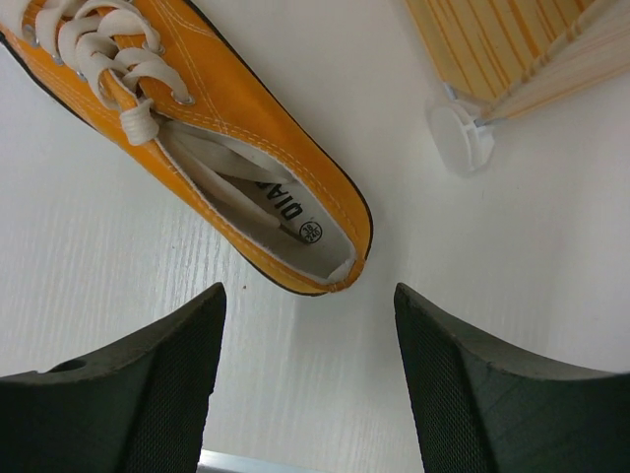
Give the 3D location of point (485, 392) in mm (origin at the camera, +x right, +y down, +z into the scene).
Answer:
(32, 29, 70)

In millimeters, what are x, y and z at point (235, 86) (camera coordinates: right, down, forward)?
(-33, -64, 163)

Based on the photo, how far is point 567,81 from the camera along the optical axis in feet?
0.488

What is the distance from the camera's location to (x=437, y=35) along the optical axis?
190mm

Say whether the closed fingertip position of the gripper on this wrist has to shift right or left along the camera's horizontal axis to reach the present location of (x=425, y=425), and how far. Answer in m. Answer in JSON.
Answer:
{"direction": "right", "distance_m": 0.034}

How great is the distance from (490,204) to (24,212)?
0.852 feet

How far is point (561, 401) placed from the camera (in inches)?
1.93

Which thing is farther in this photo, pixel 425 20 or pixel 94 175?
pixel 94 175

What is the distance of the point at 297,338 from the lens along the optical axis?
20.6 centimetres

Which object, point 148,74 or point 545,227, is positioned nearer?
point 148,74

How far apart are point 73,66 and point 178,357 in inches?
5.48

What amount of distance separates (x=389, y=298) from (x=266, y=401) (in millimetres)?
87

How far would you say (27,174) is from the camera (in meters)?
0.218

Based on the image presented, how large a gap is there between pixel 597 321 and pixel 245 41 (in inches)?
9.46

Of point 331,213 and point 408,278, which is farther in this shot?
point 408,278

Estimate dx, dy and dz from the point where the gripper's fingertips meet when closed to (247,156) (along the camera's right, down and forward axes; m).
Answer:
(-0.026, -0.055, 0.015)

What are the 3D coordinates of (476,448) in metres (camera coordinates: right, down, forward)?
(0.032, 0.042, 0.075)

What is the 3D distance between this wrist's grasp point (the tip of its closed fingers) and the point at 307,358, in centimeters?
7.2

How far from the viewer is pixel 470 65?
189mm

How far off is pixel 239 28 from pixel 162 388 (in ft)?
0.649

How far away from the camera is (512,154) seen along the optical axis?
20.1 cm

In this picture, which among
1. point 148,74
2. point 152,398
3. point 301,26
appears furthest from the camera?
point 301,26

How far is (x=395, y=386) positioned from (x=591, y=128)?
17.0 centimetres

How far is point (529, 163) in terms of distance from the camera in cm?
20.1

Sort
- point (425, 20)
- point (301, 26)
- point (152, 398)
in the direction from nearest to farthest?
point (152, 398), point (425, 20), point (301, 26)

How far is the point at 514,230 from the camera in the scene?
7.90 inches

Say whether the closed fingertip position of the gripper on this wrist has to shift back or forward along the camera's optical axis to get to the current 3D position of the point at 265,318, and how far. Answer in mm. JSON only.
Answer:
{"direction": "forward", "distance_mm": 58}
